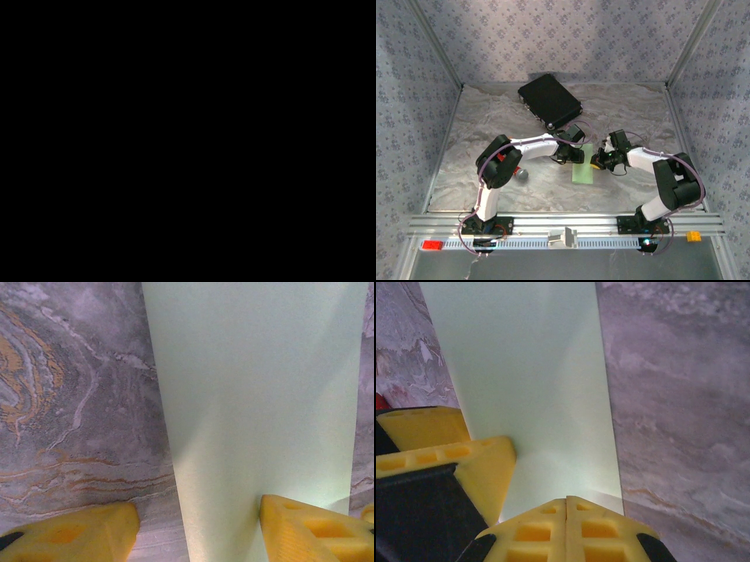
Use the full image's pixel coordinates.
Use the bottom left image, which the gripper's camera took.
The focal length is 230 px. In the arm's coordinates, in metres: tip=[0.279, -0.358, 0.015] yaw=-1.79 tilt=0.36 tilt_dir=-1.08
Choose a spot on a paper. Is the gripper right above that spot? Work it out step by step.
Paper: at (251, 399)
Where the gripper would land: (191, 506)
Offset right in the picture ≈ 0.024 m
Offset up in the picture ≈ 0.043 m
Picture right, in the arm's axes = (cos(yaw), sin(yaw)) = (cos(-1.79), sin(-1.79)) = (-0.217, -0.976)
Picture up, in the arm's axes = (-sin(yaw), cos(yaw)) = (0.976, -0.217)
Move = offset right × picture right + offset up × picture up = 0.024 × (-0.217, -0.976) + 0.043 × (0.976, -0.217) = (0.037, -0.033) m
Goal = tip + move = (0.279, -0.358) + (0.037, -0.033) = (0.316, -0.391) m
Length of the move = √(0.037² + (-0.033)²) = 0.050 m
Lined up (within 0.02 m)? 0.050 ≥ 0.02, so no
